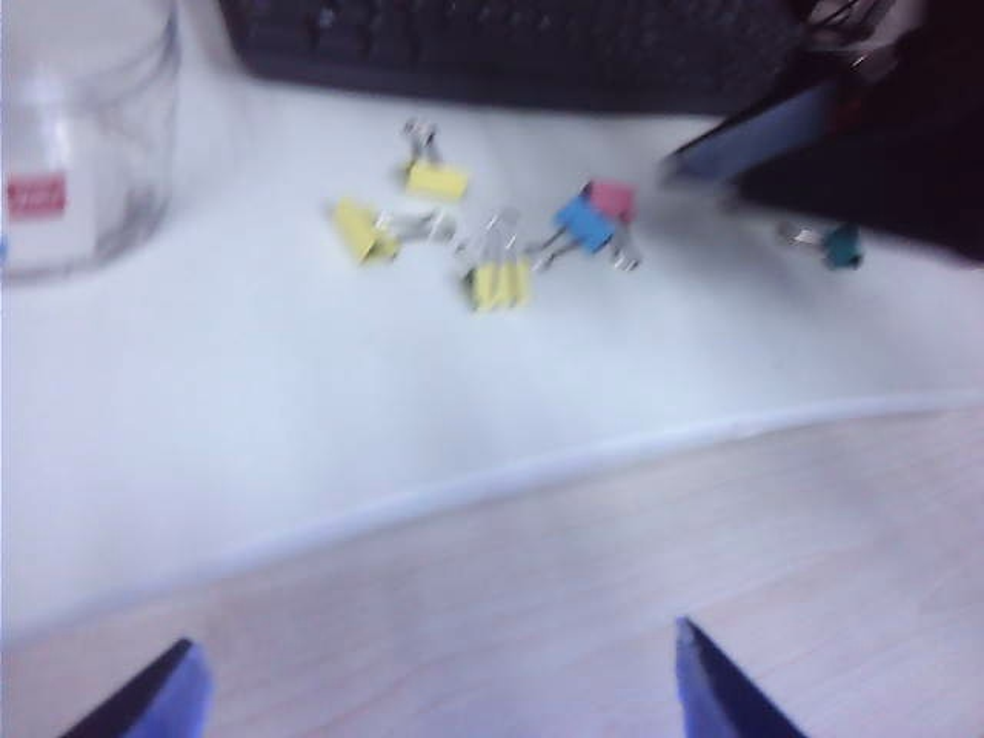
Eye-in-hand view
is the yellow clip at (366, 242) on the gripper's right side
Return a boolean. False
Would you say the keyboard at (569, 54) is left or right of the gripper? right
Euclidean distance, fingertips → the blue clip at (578, 219)? [centimeters] Leave out the unit. 25.5
In camera terms, does the TCP go up or down to point at the keyboard? up
Estimate how much forward motion is left before the fingertips draw level with the yellow clip at (366, 242). [centimeters] Leave out the unit. 18.8
